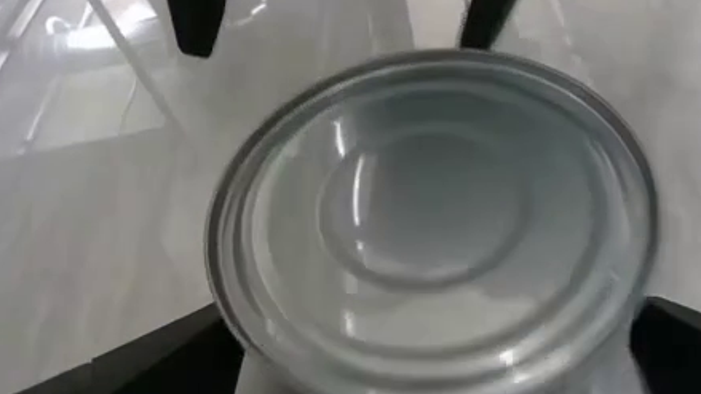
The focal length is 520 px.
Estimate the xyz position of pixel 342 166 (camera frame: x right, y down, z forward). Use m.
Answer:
(-0.001, -0.006, 0.103)

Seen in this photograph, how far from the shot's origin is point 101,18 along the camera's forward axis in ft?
0.758

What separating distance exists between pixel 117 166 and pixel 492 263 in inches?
5.14

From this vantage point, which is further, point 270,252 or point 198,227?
point 198,227

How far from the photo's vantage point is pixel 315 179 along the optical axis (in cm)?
10.2

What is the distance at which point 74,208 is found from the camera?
16.2cm

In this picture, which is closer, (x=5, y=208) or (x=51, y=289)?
(x=51, y=289)

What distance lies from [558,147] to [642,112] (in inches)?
2.56

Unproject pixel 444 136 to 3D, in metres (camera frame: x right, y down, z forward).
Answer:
(0.019, -0.012, 0.102)

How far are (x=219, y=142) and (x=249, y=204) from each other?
0.073 meters

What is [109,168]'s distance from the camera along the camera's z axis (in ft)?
0.558

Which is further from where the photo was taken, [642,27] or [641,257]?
[642,27]

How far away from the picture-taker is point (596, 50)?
0.159 metres

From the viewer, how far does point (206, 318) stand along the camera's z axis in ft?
0.310

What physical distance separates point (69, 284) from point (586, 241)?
0.427 feet

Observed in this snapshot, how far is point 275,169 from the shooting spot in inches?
4.09

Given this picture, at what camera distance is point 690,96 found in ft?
0.457
